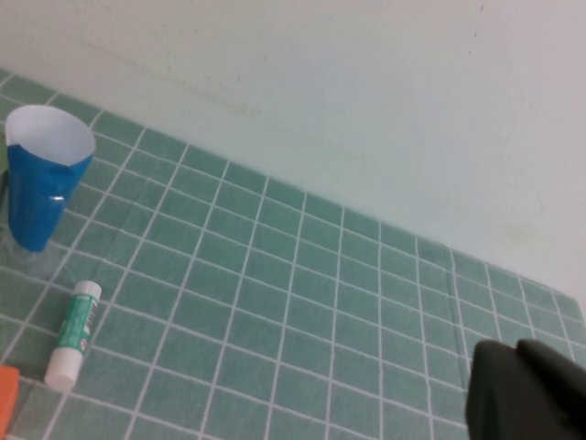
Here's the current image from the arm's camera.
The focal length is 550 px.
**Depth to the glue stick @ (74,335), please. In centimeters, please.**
Around 39.7 cm

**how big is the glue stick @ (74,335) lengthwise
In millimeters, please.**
Around 86 mm

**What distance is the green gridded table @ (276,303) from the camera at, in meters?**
Around 0.520 m

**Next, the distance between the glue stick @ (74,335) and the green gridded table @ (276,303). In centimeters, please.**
Around 18.8 cm

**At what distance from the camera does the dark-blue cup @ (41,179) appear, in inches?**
Around 14.2 in

